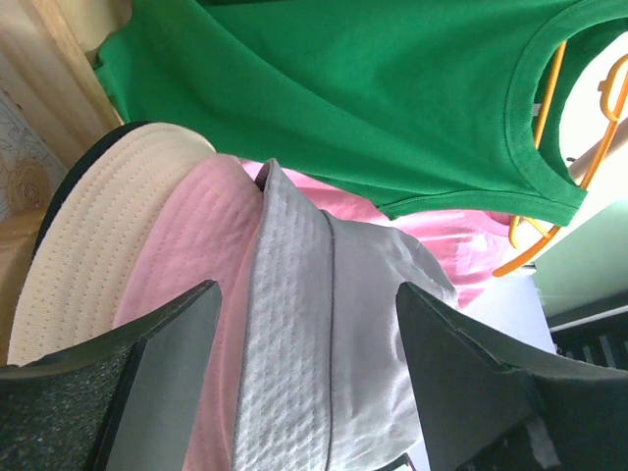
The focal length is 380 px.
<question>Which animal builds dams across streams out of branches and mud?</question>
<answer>The beaver</answer>
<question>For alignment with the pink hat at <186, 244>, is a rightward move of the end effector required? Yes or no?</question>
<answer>no</answer>
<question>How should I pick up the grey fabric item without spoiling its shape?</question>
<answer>Pinch it gently by an edge and lift it slowly so it doesn't get crushed.</answer>
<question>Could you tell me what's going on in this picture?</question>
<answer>A gripper's two dark fingers reach toward a row of beige, pink and grey fabric items that look like hats, with a green sleeveless top on an orange hanger nearby.</answer>
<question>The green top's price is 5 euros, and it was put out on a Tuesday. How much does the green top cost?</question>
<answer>5 euros</answer>
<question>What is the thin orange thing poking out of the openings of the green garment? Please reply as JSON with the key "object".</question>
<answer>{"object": "clothes hanger"}</answer>
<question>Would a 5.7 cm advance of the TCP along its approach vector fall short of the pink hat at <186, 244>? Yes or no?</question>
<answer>no</answer>
